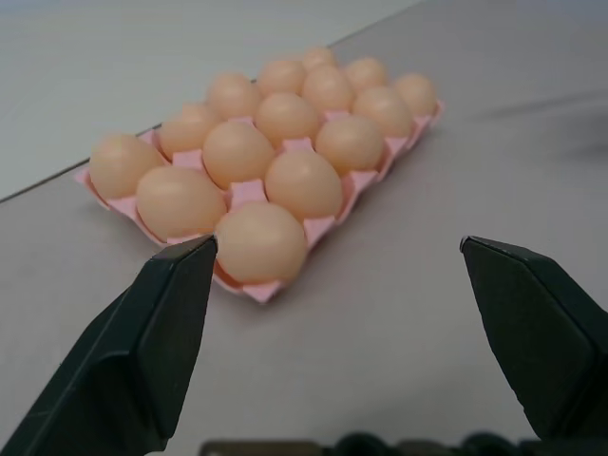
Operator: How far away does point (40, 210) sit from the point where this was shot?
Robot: Point (40, 210) sits about 21.7 cm away.
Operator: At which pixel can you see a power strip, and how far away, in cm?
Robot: No power strip in view, so I can't say.
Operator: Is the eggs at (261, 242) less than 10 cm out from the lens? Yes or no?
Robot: no
